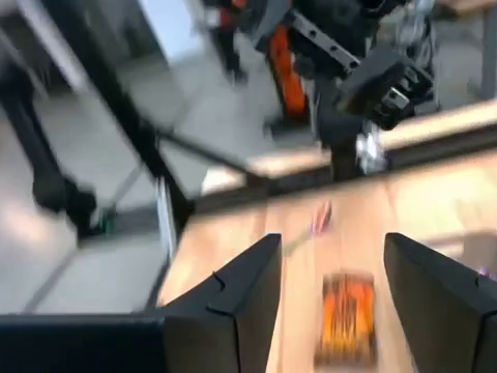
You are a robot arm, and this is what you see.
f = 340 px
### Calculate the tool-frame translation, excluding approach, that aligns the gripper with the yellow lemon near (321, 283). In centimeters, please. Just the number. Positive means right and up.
Yellow lemon not found.

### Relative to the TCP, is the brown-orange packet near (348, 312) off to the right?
Yes.

